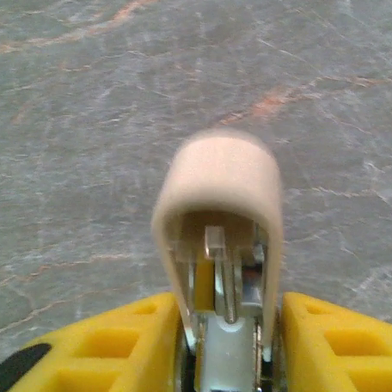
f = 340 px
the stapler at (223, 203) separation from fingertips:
0.05 m
